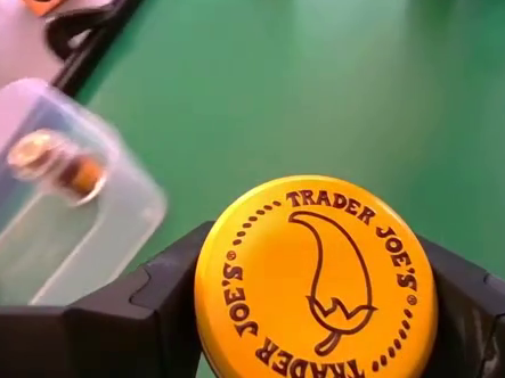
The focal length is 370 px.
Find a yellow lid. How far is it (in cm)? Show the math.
Pixel: (316, 296)
Edge pixels: (196, 276), (431, 276)
Apparent size = 431 − 196 = 235 px
Actual size ≈ 4.7 cm
Depth = focal length × actual size / apparent size = 370 × 4.7 / 235 = 7.4 cm
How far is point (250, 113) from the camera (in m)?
0.304
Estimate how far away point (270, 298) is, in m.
0.070
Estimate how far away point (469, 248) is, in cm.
21.8
